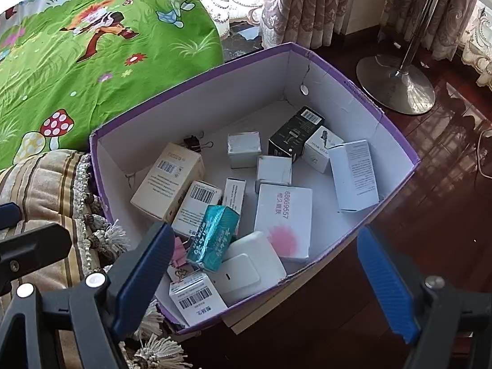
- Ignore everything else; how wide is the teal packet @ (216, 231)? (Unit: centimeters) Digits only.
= 3.7
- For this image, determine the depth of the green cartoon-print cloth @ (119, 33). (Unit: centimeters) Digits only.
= 40.6
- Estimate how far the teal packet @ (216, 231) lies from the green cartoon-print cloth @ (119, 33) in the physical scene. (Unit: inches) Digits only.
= 15.0
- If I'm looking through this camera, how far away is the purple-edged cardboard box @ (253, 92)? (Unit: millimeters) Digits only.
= 405
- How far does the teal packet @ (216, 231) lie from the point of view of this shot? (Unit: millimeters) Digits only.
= 274
